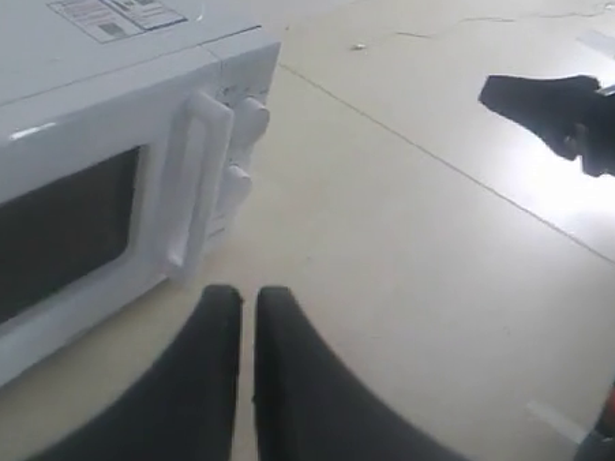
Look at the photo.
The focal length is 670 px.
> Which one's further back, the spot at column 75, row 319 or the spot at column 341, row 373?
I think the spot at column 75, row 319.
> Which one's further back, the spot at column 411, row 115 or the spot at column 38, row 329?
I think the spot at column 411, row 115.
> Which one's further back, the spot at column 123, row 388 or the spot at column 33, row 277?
I think the spot at column 123, row 388.
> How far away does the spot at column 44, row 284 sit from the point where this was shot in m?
The spot at column 44, row 284 sits about 0.475 m away.
